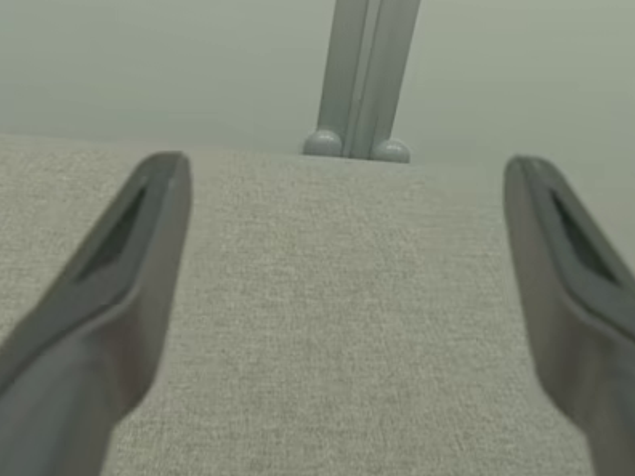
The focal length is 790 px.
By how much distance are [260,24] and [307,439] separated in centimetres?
53.3

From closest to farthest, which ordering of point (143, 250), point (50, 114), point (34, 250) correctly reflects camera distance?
point (143, 250)
point (34, 250)
point (50, 114)

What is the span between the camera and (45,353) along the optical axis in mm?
76

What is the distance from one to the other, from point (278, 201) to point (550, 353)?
0.338m

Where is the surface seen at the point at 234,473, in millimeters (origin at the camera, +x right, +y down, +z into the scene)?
(-27, 76, 268)

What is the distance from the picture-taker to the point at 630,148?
84.7 cm

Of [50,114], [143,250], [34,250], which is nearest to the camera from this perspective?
[143,250]

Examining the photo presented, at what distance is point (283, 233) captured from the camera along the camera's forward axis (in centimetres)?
39.0

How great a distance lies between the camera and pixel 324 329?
331mm

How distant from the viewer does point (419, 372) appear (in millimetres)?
317

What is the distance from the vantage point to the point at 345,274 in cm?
36.7

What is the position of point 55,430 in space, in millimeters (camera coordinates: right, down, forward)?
(-23, 17, 71)

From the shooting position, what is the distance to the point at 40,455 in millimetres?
69

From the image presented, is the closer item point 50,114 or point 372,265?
point 372,265

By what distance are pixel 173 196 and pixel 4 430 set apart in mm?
38

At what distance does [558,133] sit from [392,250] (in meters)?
0.503

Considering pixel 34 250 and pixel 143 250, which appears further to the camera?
pixel 34 250

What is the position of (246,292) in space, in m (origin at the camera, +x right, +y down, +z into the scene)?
(-0.030, 0.023, 0.343)

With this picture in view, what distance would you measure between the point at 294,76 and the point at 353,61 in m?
0.061

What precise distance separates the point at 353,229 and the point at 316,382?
0.378 ft

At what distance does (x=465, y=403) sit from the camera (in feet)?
1.009

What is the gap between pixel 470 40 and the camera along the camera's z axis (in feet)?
2.485
